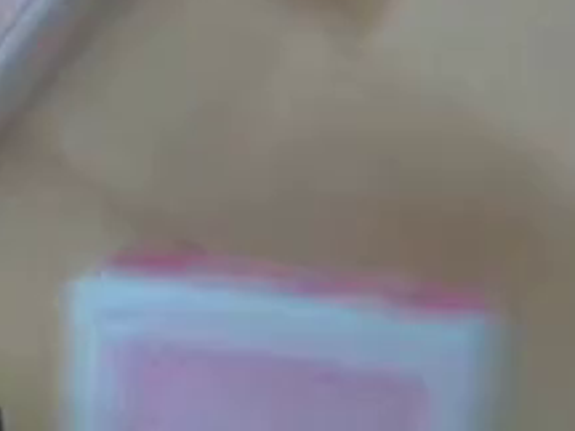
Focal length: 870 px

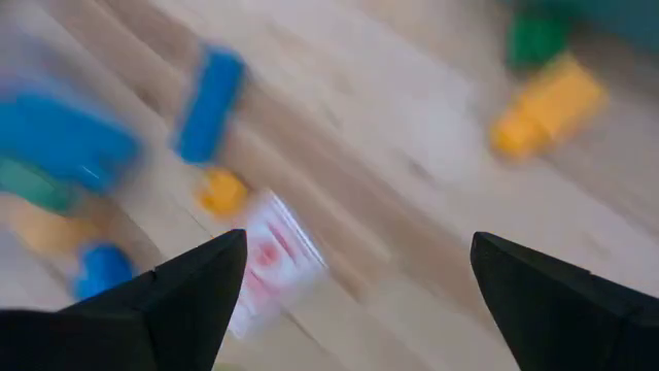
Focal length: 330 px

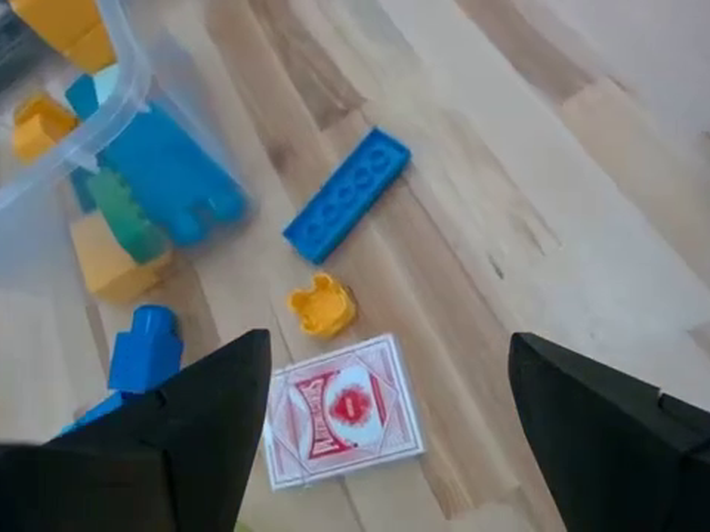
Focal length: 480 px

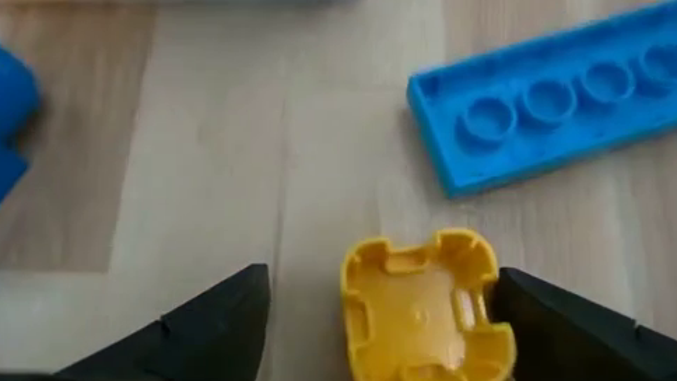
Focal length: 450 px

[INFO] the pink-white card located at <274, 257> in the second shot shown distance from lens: 24.6 centimeters
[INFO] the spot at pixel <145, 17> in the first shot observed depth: 14.7 centimeters
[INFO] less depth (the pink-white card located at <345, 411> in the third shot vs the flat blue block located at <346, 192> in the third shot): The pink-white card
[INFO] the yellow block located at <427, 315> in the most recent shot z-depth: 9.9 centimeters
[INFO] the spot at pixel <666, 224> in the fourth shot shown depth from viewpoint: 11.4 centimeters
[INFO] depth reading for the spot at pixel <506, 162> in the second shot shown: 22.8 centimeters
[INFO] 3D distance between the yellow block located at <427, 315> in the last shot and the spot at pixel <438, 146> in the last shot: 4.0 centimeters
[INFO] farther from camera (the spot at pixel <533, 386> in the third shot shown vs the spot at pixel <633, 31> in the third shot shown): The spot at pixel <633, 31> in the third shot shown
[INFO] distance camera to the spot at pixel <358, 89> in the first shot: 14.4 centimeters
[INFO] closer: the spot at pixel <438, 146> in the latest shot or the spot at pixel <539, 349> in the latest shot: The spot at pixel <539, 349> in the latest shot
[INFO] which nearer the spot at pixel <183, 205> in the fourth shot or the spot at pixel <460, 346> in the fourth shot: The spot at pixel <460, 346> in the fourth shot
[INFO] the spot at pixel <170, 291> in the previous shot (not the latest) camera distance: 35.6 centimeters
